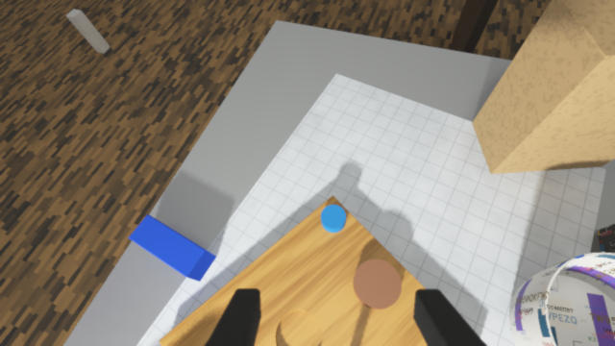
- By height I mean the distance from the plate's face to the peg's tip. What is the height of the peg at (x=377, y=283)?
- ~1.1 cm
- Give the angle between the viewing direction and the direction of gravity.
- ~29 degrees
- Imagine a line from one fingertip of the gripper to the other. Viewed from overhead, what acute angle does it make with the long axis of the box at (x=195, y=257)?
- ~29 degrees
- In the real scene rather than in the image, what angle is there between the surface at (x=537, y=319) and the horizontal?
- ~89 degrees
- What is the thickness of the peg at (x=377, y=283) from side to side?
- ~3.8 cm
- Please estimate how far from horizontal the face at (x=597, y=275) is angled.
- ~82 degrees
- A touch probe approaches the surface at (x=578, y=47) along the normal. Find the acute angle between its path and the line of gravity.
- ~90 degrees
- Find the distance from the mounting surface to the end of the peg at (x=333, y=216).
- ~1.2 cm
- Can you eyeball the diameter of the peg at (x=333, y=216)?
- ~2.3 cm
